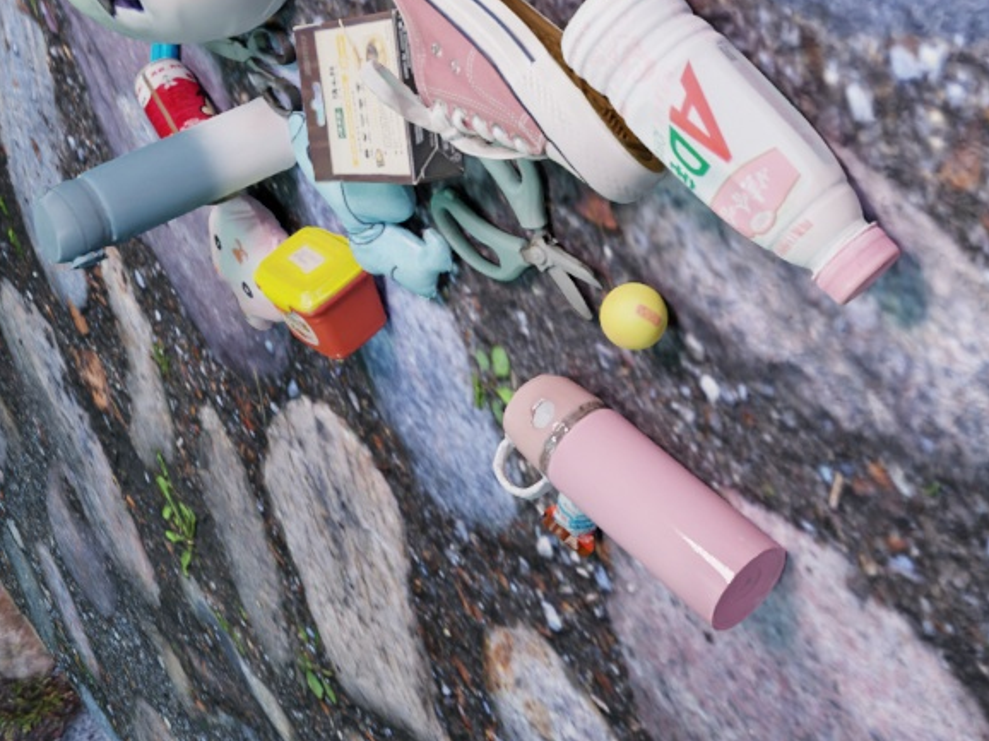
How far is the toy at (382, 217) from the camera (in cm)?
115.5
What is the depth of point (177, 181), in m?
1.203
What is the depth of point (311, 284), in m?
1.221
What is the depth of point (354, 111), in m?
1.032
